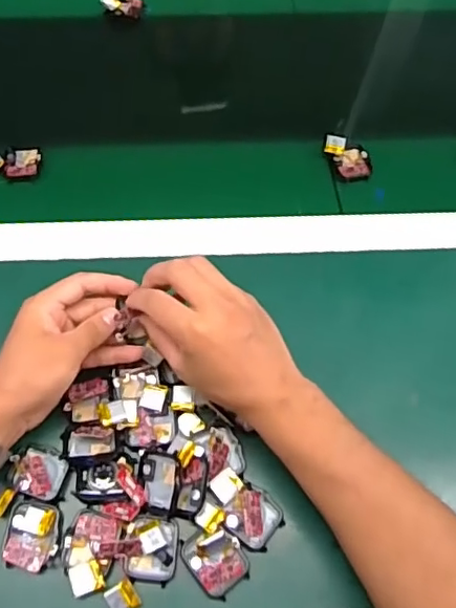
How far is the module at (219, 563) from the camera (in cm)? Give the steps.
Opposite edges: (196, 532), (235, 585)
Actual size ≈ 4.8 cm
Size in pixels = √((235 − 196)² + (585 − 532)²) = 66 px
Focal length ≈ 590 px
Depth = focal length × actual size ÷ size in pixels = 590 × 4.8 ÷ 66 = 42.9 cm
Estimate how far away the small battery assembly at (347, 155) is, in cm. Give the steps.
Opposite edges: (324, 154), (369, 154)
Actual size ≈ 4.6 cm
Size in pixels = 369 − 324 = 45 px
Depth = focal length × actual size ÷ size in pixels = 590 × 4.6 ÷ 45 = 60.3 cm
